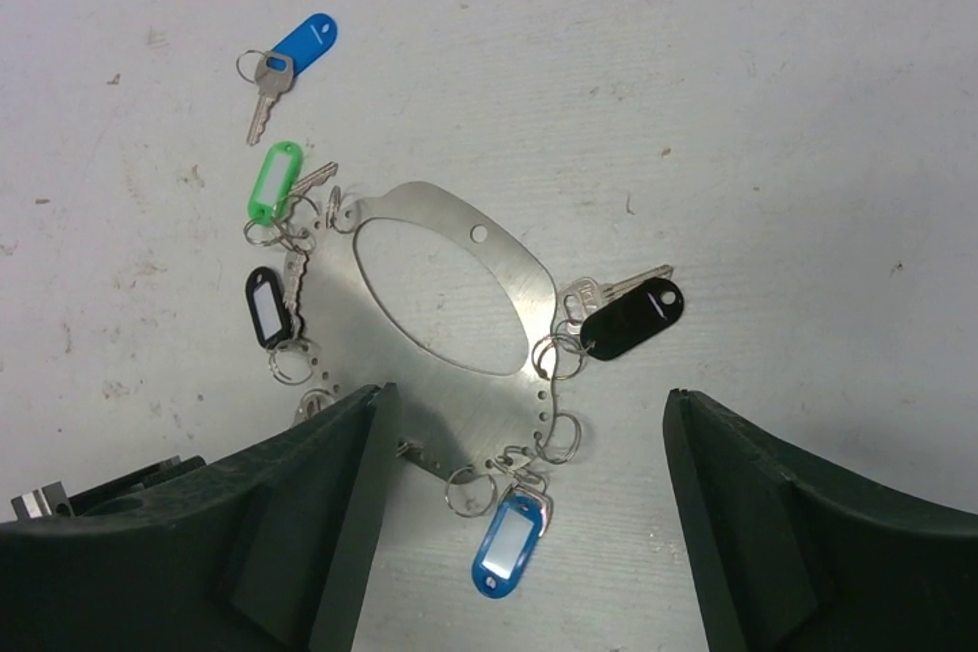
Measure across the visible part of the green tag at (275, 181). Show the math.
True span ≈ 4.9 cm
Opposite edges: (259, 225), (291, 141)
Apparent span = √((291 − 259)² + (225 − 141)²) = 90 px
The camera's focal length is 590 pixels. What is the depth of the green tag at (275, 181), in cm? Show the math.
Distance from the camera = focal length × true span / apparent span = 590 × 4.9 / 90 = 32.1 cm
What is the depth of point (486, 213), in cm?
28.5
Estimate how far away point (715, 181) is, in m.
0.26
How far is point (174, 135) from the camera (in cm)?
34.7
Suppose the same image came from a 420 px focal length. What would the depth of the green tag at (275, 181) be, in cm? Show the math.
Distance from the camera = focal length × true span / apparent span = 420 × 4.9 / 90 = 22.9 cm
